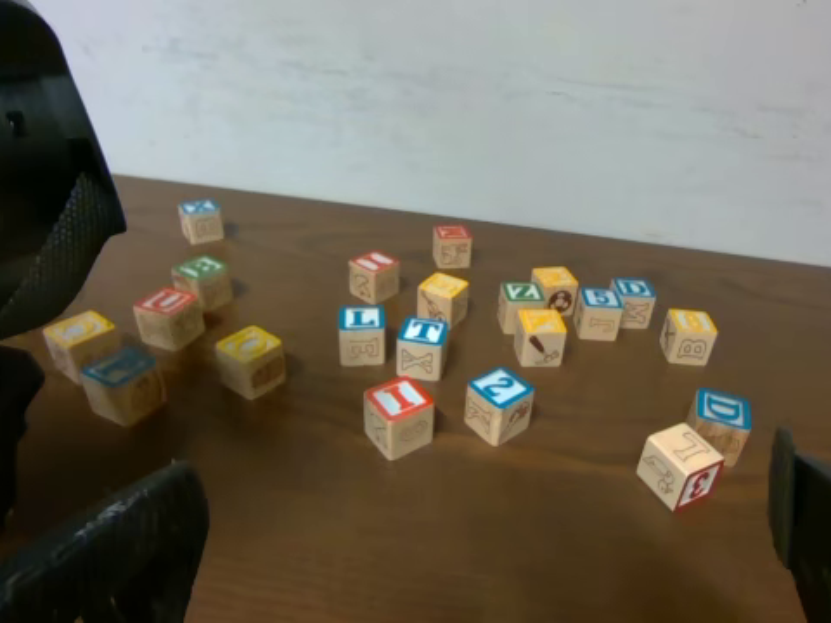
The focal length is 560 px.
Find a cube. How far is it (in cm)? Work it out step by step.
Position in the image: (682, 461)
Edge pixels: (650, 436), (708, 494)
Size in the image = √((708 − 650)² + (494 − 436)²) = 82 px
Real size ≈ 4.4 cm
Distance from the camera = focal length × real size / size in the image = 560 × 4.4 / 82 = 30.0 cm
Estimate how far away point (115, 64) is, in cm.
58.2
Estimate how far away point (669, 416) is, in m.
0.372
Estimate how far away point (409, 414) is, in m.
0.309
